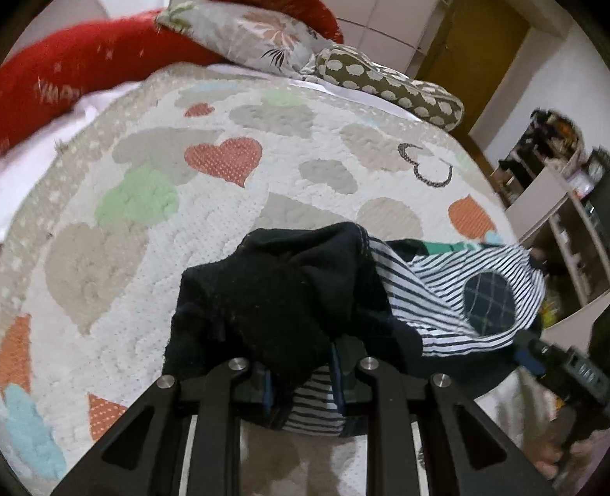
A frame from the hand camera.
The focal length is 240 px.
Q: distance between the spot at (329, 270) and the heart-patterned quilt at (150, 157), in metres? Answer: 0.259 metres.
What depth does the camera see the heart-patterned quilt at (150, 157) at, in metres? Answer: 0.226 metres.
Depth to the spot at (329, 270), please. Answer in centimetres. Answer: 10.0 centimetres.
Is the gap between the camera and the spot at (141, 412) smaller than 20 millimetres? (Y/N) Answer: N.
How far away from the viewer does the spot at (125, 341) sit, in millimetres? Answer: 125 millimetres.
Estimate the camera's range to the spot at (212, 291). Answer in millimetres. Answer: 91 millimetres.
